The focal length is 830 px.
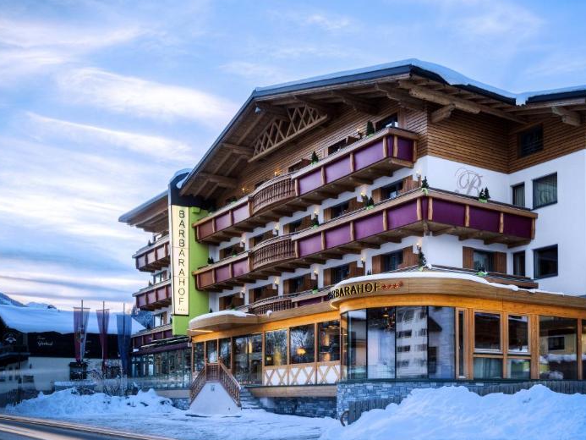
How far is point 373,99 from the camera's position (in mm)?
37453

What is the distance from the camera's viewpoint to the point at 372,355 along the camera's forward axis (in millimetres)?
29051

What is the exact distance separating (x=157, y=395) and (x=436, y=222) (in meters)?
27.2

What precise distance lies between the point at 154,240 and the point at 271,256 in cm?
2681

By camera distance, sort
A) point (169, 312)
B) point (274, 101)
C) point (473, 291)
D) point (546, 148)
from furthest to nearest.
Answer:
point (169, 312)
point (274, 101)
point (546, 148)
point (473, 291)

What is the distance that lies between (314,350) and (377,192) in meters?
7.68

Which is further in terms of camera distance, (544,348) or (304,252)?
(304,252)

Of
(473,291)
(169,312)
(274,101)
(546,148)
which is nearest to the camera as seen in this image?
(473,291)

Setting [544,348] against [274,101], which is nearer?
[544,348]

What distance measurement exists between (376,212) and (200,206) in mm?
22402

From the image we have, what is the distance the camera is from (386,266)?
36815mm

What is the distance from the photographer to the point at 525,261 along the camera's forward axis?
116 ft

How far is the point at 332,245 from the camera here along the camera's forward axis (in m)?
37.5

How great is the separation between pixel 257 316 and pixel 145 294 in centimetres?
2461

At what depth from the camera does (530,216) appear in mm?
34691

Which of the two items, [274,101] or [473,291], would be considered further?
[274,101]

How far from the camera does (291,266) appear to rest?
43449 millimetres

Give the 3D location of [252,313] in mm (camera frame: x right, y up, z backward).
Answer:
(-2241, -5180, -45980)

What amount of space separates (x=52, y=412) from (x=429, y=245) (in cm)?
2727

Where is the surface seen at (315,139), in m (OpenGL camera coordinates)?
(1.17, 4.14, -42.29)

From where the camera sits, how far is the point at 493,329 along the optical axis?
96.0 ft

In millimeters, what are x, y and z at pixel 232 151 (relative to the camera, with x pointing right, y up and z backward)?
(-3485, 3965, -48383)

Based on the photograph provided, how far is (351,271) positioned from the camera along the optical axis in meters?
39.1
